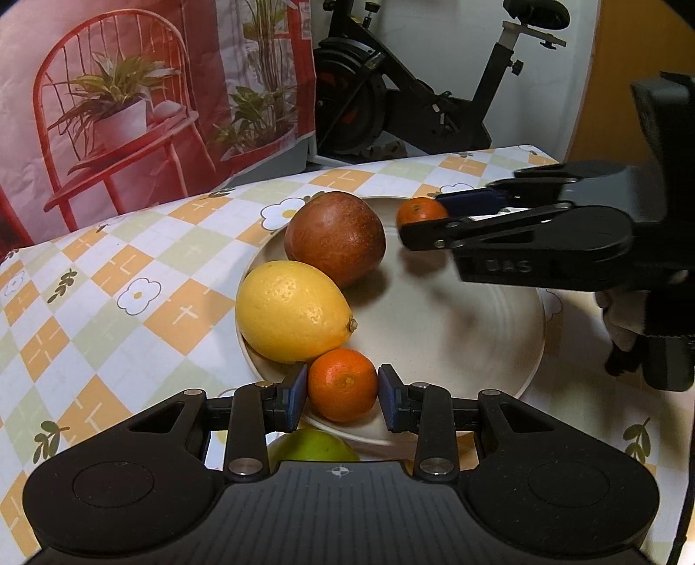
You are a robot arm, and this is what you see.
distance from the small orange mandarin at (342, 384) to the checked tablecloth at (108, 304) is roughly twenty-two centimetres
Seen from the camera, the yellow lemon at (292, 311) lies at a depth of sixteen centimetres.
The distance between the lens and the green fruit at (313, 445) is twelve centimetres.
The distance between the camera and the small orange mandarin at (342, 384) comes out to fourteen centimetres.
